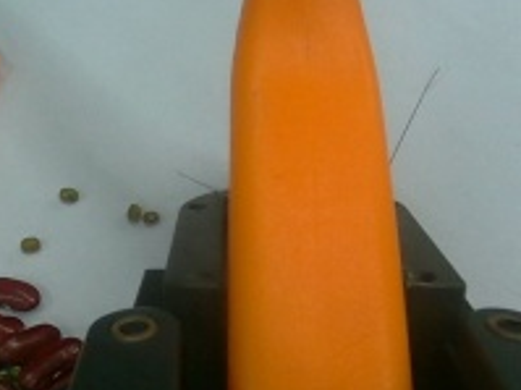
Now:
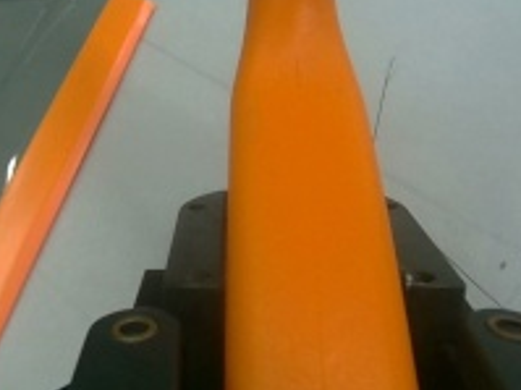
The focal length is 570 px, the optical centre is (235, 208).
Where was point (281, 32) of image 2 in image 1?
moved
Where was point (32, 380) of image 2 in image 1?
out of view
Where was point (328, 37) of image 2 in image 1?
moved
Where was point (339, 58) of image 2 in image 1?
moved
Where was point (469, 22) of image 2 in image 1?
out of view
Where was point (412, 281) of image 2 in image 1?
on the gripper
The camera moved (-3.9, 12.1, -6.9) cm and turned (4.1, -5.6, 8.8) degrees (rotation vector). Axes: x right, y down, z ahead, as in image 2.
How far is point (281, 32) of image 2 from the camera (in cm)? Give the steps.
Match in image 1: it moved, so can't triangulate
Depth by eye ≈ 10.2 cm
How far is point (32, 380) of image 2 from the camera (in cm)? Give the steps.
Match in image 1: out of view, so can't triangulate
Depth by eye ≈ 15.4 cm
